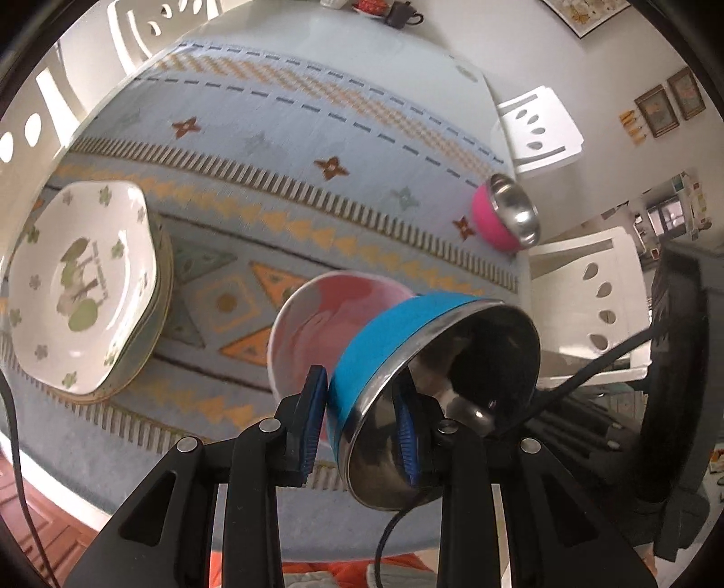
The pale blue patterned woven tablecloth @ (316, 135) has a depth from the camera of 30.9cm.
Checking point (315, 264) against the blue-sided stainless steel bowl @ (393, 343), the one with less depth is the blue-sided stainless steel bowl @ (393, 343).
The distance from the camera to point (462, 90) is 52.6cm.
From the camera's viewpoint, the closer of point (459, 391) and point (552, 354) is point (459, 391).
